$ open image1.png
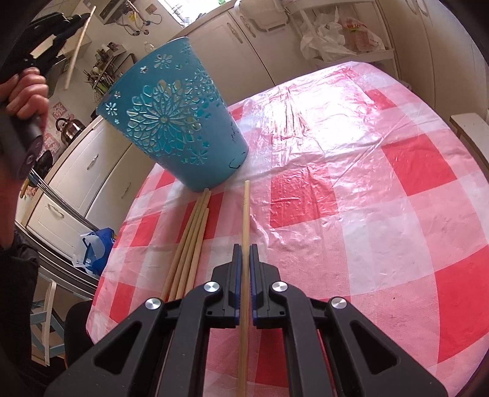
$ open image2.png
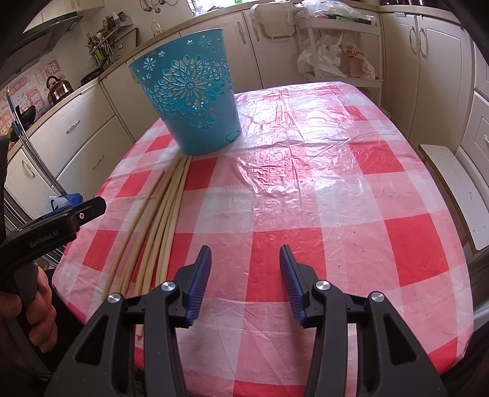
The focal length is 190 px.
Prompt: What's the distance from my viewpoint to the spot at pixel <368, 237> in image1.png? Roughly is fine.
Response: about 0.10 m

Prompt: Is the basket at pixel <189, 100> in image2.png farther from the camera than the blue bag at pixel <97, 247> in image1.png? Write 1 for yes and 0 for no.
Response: 0

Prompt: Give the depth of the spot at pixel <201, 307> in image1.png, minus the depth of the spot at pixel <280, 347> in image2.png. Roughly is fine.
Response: -0.02 m

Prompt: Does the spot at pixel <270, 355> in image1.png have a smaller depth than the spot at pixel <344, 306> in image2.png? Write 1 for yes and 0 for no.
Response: 0

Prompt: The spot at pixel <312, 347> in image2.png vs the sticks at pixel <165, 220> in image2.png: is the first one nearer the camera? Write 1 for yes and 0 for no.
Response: 1

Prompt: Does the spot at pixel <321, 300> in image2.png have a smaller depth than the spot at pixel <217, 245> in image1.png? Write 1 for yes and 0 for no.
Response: 1

